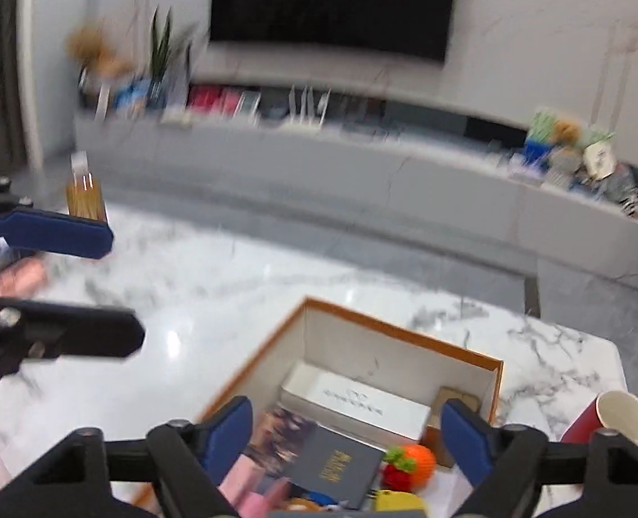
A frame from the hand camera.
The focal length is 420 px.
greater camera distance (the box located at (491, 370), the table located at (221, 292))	the table
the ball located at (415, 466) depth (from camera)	34.0 centimetres
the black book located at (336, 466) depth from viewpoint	34.2 centimetres
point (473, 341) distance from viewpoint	53.9 centimetres
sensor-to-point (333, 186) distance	174.5 centimetres
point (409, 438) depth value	37.3 centimetres
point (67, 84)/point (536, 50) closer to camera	point (536, 50)
